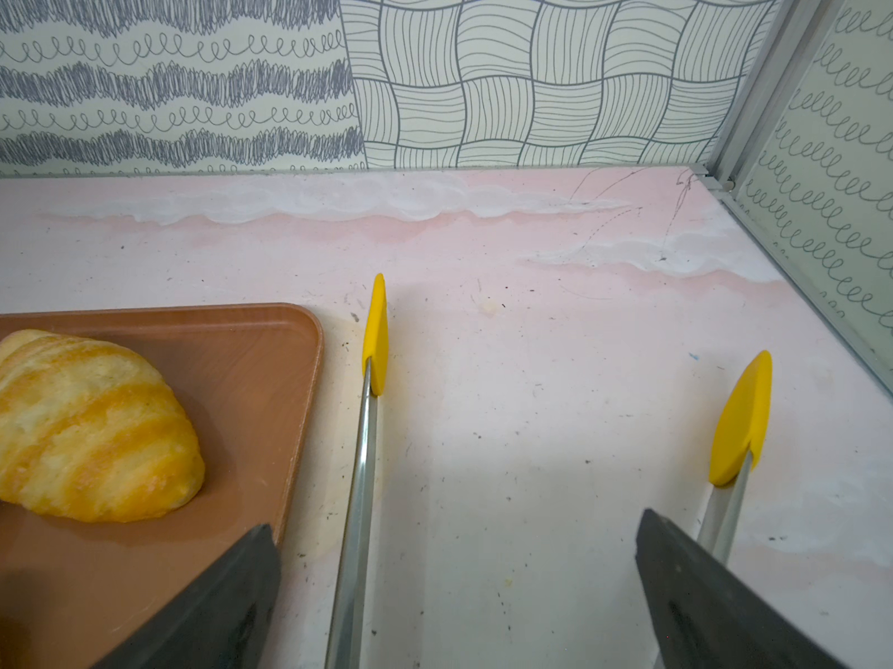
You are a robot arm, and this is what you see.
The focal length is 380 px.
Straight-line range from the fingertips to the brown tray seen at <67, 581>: seven inches.
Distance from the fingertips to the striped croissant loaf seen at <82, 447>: six inches.
